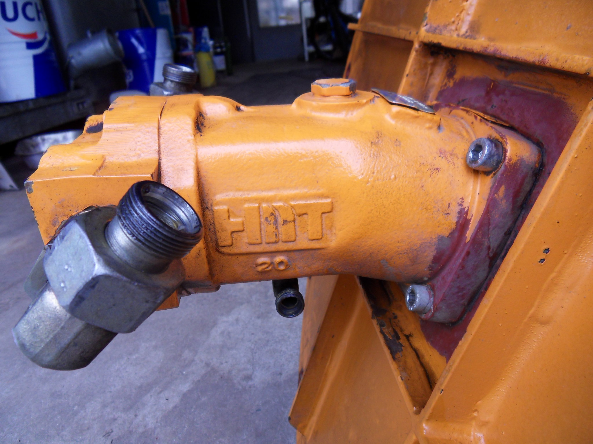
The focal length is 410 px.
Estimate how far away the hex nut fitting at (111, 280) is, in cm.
18.8
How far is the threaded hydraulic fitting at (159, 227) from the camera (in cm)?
18.1
